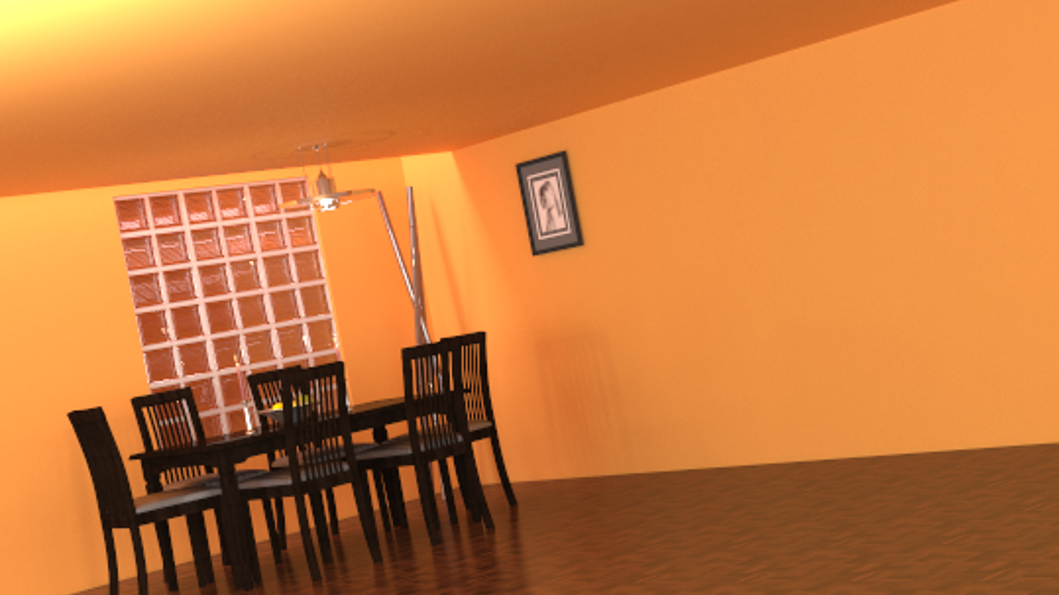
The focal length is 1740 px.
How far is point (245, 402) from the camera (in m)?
6.992
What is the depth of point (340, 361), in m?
7.430
